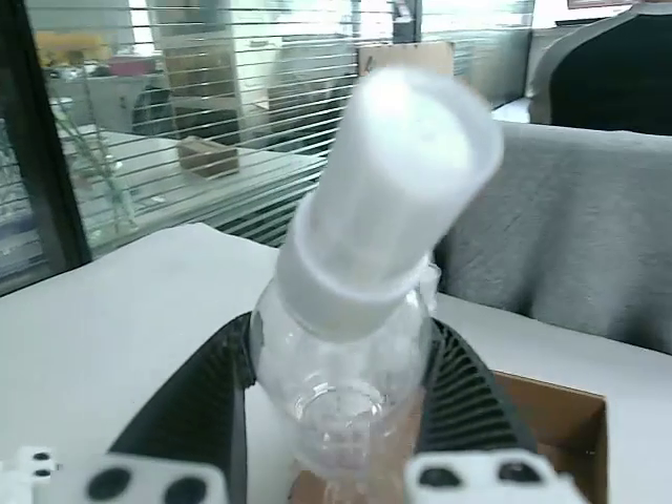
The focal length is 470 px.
Measure the bottle located at 341,366 to pixel 565,255, straight line. Give it in centimetres. A rough figure will do.
=> around 42 cm
How far from the camera would you say the bottle located at 341,366 is in centimetres? A rough figure will do.
=> around 12 cm
Is pixel 485,337 nearer than 70 cm to the camera or not?
=> yes
Guess how far pixel 47,19 is from the lens. Give it in centimetres. A rough figure will do.
=> around 71 cm
How long would a straight line from pixel 457,278 to pixel 260,250 be in centimetres? A rough figure will do.
=> around 30 cm
Looking at this photo, what's the depth of pixel 601,102 in centimetres? A rough figure will do.
=> around 69 cm
I'd like to know which is nearer the camera: pixel 457,278 or pixel 60,74.
=> pixel 457,278
I'd like the distance from the camera to pixel 260,250. Give it in centimetres. A rough figure will do.
=> around 71 cm
